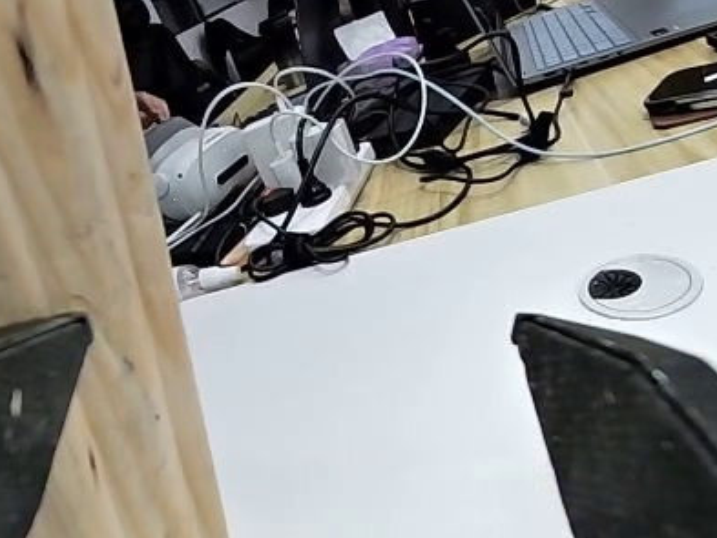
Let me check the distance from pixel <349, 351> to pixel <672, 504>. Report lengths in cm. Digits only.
31.3

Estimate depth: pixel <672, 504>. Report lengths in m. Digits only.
0.063

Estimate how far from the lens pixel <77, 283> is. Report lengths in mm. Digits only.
90

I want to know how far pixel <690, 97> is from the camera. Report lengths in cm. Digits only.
49.5

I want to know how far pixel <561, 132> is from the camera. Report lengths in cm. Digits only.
56.3

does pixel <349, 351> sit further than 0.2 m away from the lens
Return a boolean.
True

